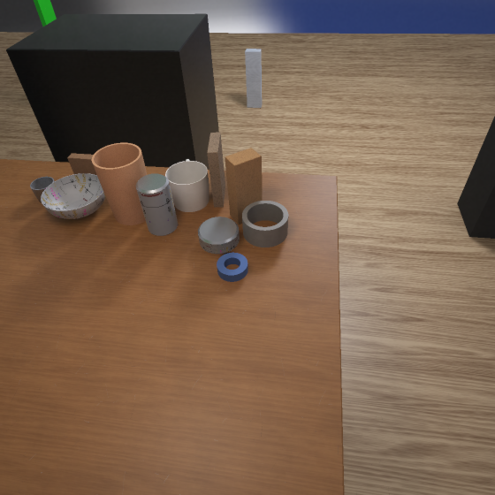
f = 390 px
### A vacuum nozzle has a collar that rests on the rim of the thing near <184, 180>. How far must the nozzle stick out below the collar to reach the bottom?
roughly 7.5 centimetres

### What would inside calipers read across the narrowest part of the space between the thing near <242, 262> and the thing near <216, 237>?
roughly 1.7 centimetres

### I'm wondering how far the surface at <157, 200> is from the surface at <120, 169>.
roughly 9.4 centimetres

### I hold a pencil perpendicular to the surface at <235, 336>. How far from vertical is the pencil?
roughly 0°

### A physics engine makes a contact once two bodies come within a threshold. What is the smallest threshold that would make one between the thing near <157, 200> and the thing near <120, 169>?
roughly 1.0 centimetres

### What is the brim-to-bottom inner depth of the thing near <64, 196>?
roughly 5.0 centimetres

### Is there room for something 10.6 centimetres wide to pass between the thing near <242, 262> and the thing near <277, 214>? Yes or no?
no

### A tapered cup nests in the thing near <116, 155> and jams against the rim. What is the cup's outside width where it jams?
roughly 9.2 centimetres

